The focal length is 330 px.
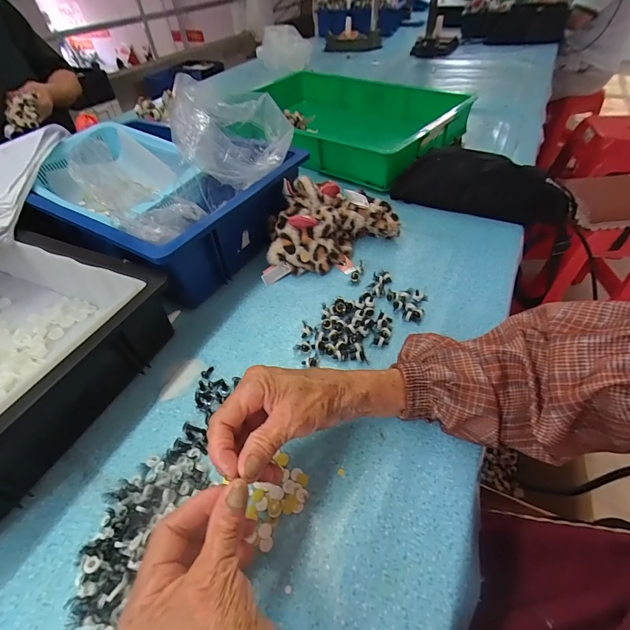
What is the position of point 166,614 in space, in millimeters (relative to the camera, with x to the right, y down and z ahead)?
(-81, 164, 179)

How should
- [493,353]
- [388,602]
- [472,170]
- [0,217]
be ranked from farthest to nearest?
[472,170], [0,217], [493,353], [388,602]

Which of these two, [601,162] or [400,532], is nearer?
[400,532]

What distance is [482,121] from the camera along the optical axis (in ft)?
2.745

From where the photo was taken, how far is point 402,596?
0.785ft

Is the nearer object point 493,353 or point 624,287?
point 493,353

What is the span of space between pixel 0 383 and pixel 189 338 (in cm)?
20.7

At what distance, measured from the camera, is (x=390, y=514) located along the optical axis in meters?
0.273

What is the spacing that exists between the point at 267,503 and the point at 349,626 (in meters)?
0.102

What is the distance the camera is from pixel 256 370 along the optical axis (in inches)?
10.27

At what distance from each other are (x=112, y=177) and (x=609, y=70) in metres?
2.568

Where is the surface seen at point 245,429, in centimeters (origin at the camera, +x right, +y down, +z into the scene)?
(-5.7, 9.3, 26.8)

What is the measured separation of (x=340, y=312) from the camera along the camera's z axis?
421 millimetres

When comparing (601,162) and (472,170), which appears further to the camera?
(601,162)

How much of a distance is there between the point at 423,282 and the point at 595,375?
255mm

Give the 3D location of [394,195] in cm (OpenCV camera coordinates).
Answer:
(14.8, -22.2, 60.6)

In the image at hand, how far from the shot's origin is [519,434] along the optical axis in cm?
29.7

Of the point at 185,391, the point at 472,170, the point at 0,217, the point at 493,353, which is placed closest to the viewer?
the point at 493,353

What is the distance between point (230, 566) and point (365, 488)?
5.27 inches

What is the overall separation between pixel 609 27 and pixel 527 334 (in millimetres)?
2116

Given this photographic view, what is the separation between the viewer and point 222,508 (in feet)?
0.695

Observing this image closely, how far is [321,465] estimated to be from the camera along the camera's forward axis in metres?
0.307

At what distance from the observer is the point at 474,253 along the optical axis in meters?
0.504
